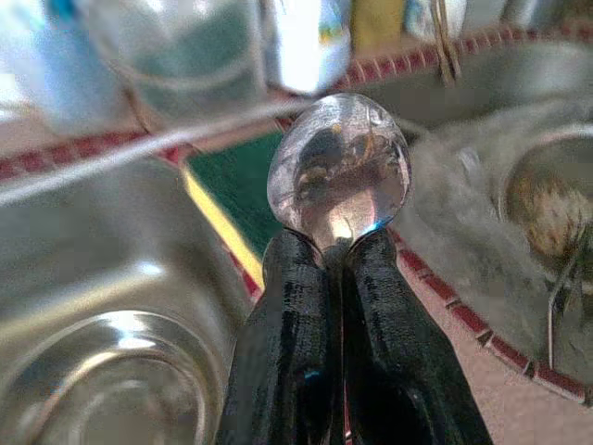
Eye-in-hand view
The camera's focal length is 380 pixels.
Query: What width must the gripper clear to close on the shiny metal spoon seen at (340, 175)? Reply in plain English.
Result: Approximately 39 millimeters.
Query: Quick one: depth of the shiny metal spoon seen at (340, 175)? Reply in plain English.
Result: 103 millimeters.
